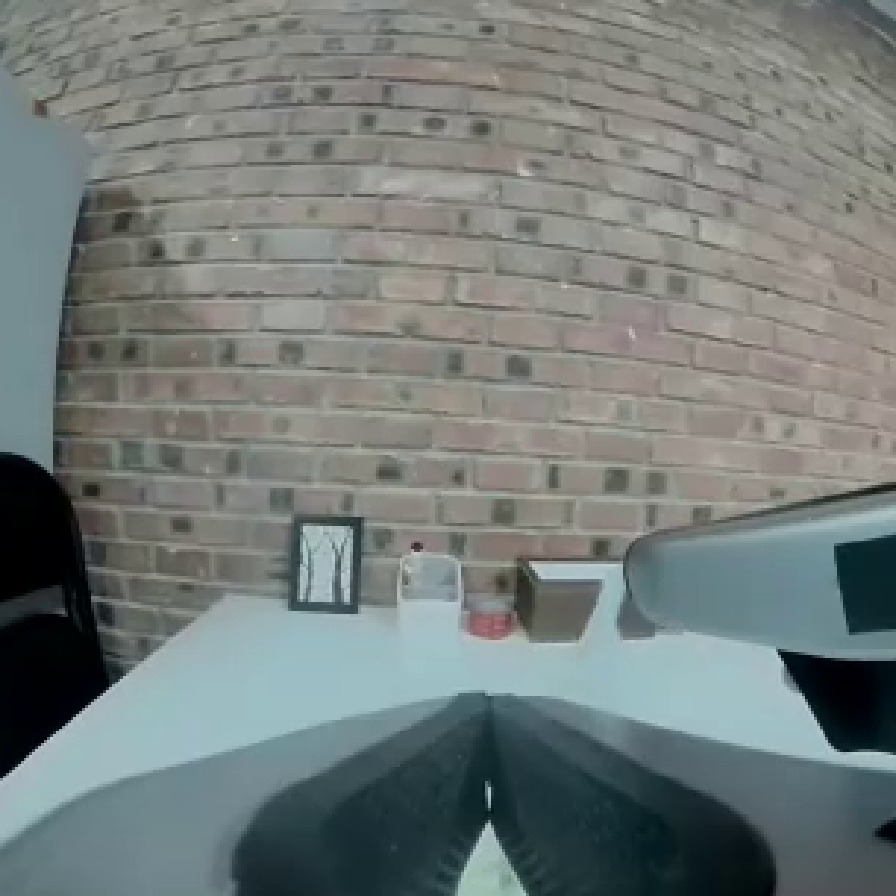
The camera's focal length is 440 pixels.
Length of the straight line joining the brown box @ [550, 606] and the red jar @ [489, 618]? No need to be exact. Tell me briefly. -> Estimated: 9 cm.
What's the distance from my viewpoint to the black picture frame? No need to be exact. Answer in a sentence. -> It's 66 cm away.
